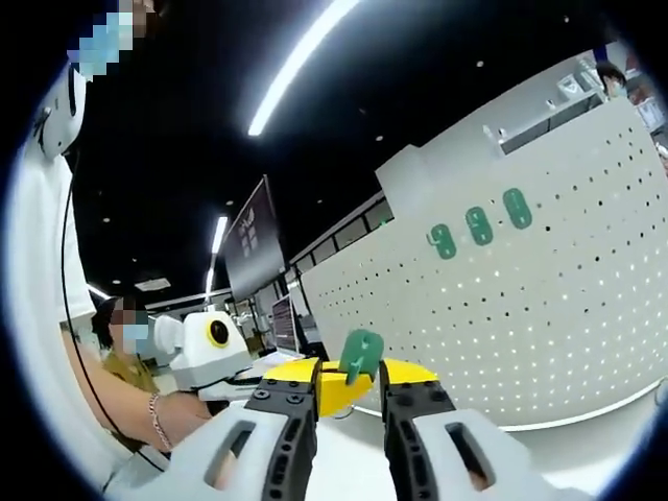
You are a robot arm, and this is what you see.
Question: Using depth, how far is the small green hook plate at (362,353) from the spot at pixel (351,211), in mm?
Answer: ~4197mm

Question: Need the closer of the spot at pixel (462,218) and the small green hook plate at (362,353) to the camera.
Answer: the small green hook plate at (362,353)

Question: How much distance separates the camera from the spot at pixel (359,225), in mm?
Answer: ~4356mm

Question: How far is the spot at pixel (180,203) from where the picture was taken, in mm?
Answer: ~2271mm

